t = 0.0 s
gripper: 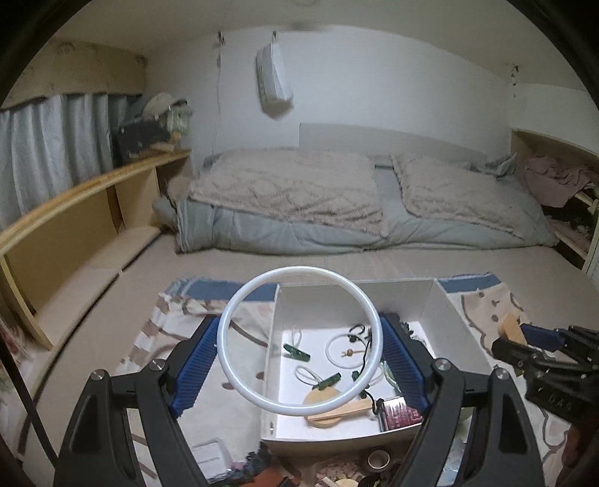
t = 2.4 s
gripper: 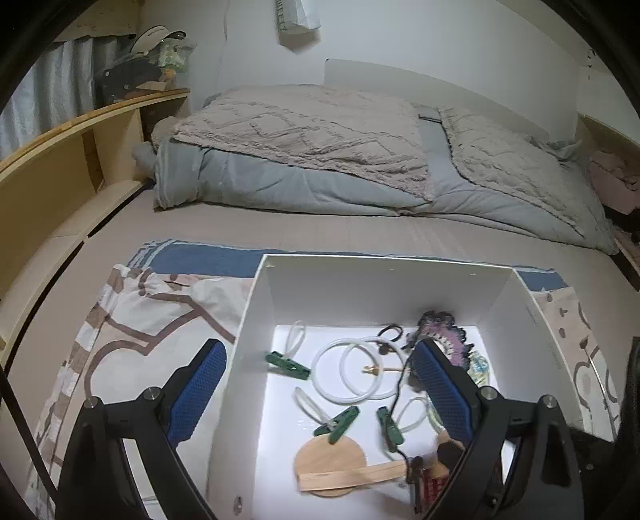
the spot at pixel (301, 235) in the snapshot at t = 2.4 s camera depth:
495 millimetres.
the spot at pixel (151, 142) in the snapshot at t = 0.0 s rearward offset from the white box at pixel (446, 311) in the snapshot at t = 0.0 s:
435 millimetres.
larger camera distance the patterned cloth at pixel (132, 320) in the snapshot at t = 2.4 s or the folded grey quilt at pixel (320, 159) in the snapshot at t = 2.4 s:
The folded grey quilt.
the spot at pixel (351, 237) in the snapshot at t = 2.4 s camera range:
502 millimetres.
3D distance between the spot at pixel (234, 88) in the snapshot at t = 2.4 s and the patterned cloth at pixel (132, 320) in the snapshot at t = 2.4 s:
880 millimetres.
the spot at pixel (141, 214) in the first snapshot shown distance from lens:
822 millimetres.
